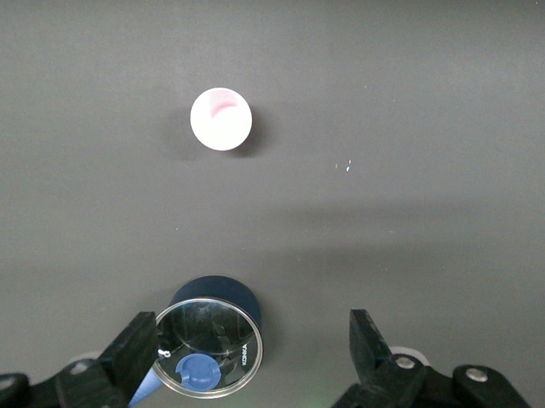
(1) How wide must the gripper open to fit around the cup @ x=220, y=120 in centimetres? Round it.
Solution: 8
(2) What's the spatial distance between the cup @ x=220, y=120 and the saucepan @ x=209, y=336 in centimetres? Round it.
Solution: 33
